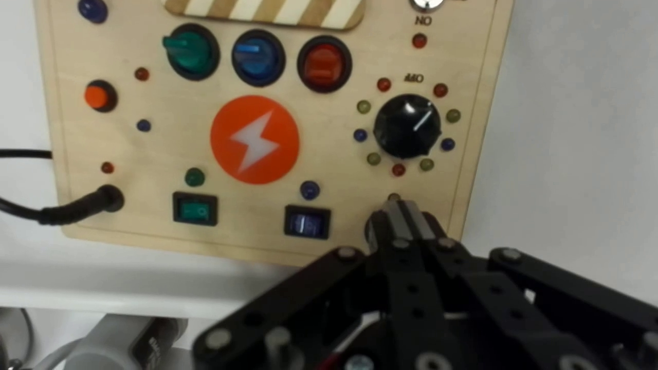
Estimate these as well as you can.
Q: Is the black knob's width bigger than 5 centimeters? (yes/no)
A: no
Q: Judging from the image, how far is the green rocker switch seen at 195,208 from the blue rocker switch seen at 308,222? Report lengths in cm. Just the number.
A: 5.3
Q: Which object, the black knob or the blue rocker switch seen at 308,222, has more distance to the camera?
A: blue rocker switch
